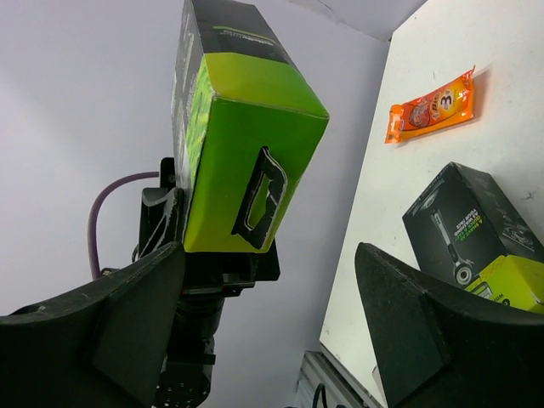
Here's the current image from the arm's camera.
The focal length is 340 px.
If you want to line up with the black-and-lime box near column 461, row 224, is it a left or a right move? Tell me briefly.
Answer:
Going by the photo, right.
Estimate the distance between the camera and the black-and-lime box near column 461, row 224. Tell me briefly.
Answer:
0.330 meters.
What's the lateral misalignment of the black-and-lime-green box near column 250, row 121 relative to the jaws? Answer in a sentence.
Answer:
It comes to 0.005 meters left.
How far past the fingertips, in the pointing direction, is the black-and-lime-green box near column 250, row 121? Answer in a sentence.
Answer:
It's 0.032 meters.
